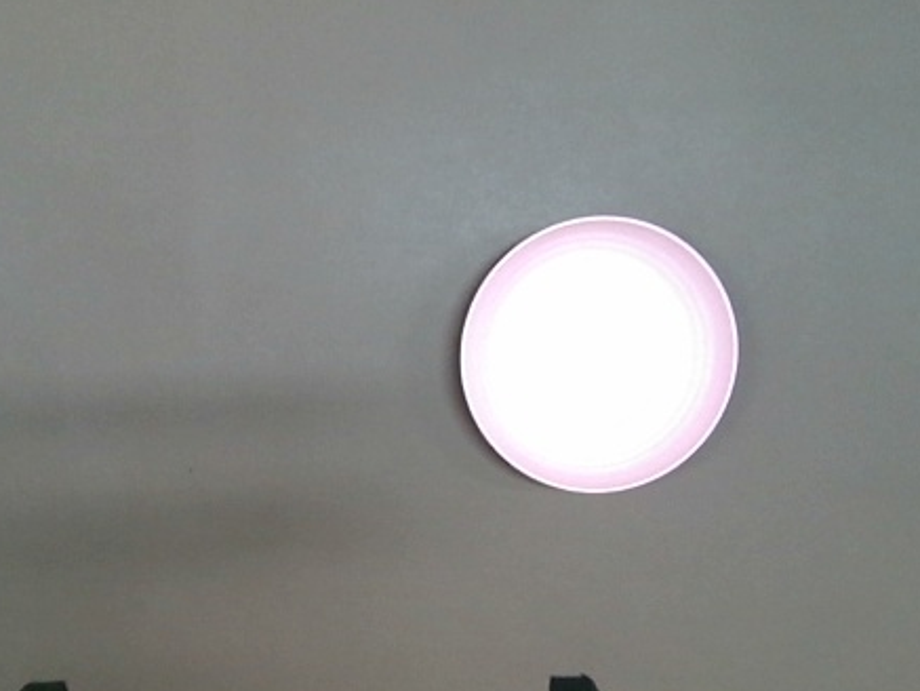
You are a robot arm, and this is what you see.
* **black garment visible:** No.
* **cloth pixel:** Not in frame.
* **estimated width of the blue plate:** Not in this picture.
